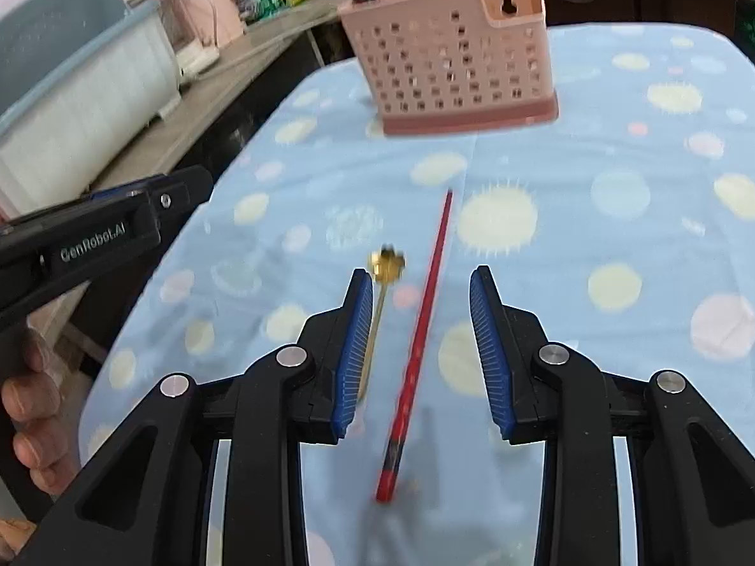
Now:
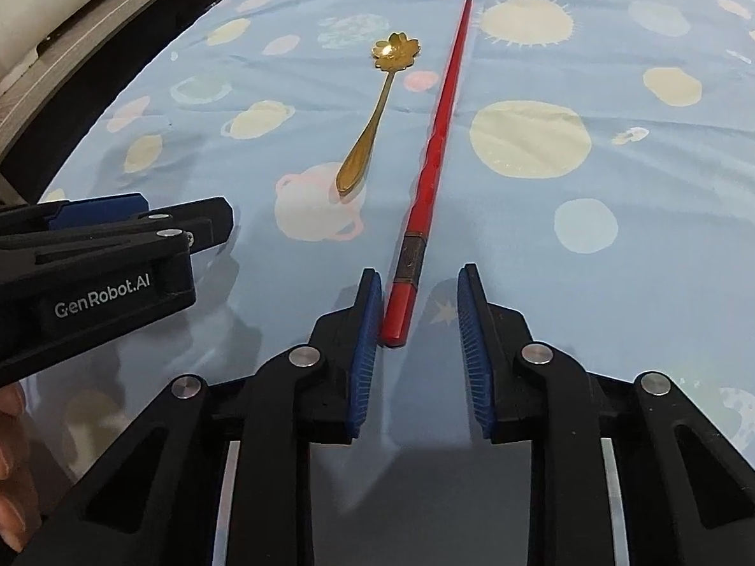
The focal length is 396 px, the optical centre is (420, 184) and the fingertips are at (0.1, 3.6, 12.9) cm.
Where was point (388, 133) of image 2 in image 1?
[381, 349]
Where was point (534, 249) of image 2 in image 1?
[479, 452]
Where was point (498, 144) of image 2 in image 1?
[458, 365]
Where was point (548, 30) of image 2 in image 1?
[514, 231]
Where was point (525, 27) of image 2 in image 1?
[494, 228]
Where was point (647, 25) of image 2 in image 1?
[606, 209]
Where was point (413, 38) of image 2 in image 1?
[400, 254]
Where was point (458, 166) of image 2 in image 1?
[429, 384]
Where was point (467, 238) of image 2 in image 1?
[432, 444]
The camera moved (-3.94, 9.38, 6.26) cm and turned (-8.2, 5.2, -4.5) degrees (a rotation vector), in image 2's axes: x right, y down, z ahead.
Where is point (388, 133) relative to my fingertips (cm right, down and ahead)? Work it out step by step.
In image 1: (381, 349)
Lens distortion: too large to triangulate
Depth: about 18.4 cm
Right of the camera = (x - centre x) * depth / focal length = (388 - 420) * 18.4 / 396 = -1.5 cm
Down from the camera = (y - centre y) * depth / focal length = (133 - 184) * 18.4 / 396 = -2.4 cm
Offset = (right, down, depth) - fingertips = (-1.5, -2.4, 18.4) - (0.1, 3.6, 12.9) = (-1.6, -6.0, 5.5) cm
Between the fingers? no
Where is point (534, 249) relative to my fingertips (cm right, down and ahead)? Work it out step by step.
In image 1: (479, 452)
Lens distortion: too large to triangulate
Depth: about 13.4 cm
Right of the camera: about 4.0 cm
Down from the camera: about 2.3 cm
Offset = (right, down, depth) - fingertips = (4.0, 2.3, 13.4) - (0.1, 3.6, 12.9) = (3.9, -1.3, 0.5) cm
Between the fingers? maybe
